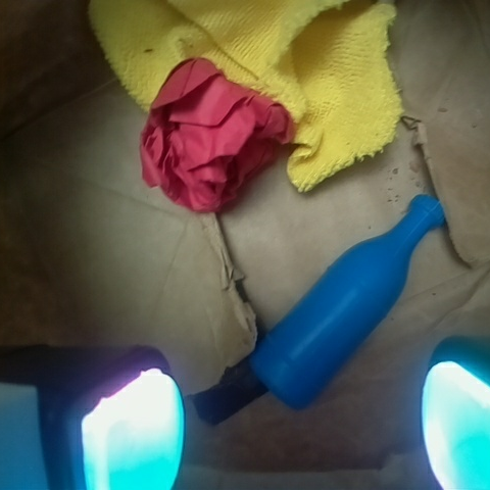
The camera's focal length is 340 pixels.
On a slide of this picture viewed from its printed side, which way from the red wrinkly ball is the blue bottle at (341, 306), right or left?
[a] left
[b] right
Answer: b
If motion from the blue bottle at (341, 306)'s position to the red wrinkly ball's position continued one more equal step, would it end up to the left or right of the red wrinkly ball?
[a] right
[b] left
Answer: b
